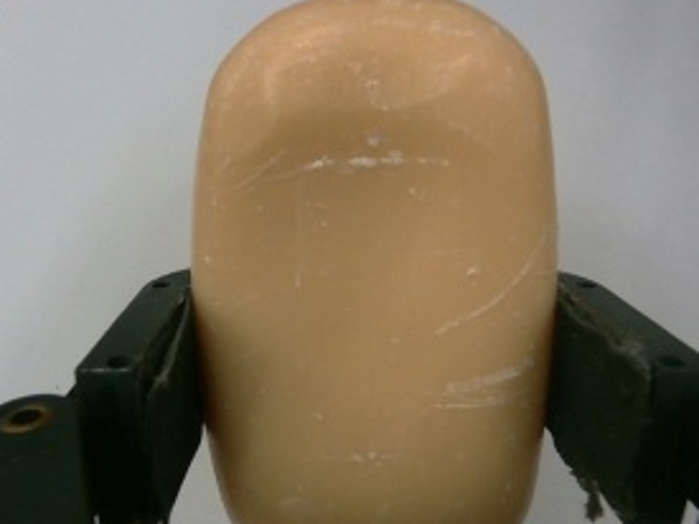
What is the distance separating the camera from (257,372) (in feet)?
0.27

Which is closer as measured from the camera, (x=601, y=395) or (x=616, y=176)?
(x=601, y=395)

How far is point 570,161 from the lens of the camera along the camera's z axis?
0.24m

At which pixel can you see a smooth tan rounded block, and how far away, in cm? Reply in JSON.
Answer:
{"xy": [374, 278], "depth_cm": 7.9}

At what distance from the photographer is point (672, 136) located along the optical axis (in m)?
0.24

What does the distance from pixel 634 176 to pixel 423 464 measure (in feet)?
0.66

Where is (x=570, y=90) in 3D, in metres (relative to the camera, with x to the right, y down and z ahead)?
(0.100, -0.078, 0.254)

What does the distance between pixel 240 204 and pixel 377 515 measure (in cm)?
4.9

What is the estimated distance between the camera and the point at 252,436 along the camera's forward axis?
0.08 metres

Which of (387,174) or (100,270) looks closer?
(387,174)

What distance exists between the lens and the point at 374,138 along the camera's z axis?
78 mm

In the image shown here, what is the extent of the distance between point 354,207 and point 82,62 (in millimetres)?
285

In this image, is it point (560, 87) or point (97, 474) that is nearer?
point (97, 474)

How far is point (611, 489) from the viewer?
7.6 cm

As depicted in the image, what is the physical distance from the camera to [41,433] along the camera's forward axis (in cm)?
6.2

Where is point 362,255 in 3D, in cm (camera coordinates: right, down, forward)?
(0.2, -0.1, 7.9)

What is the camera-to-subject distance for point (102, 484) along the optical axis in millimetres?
69

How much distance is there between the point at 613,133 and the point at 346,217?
0.21 meters
